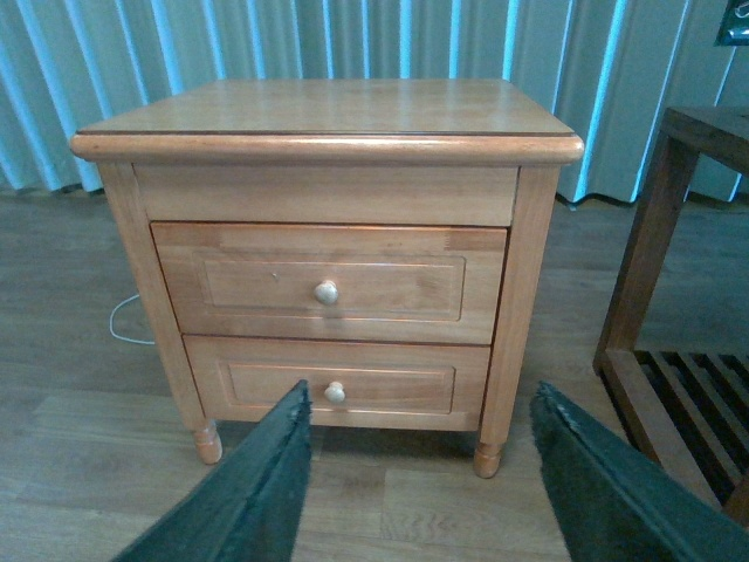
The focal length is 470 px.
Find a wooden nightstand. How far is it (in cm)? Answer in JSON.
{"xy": [339, 234], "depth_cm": 46.9}
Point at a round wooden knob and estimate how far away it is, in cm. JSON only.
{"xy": [334, 392], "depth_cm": 57.0}
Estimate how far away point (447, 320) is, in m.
0.516
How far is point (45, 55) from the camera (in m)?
1.536
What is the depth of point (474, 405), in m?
0.588
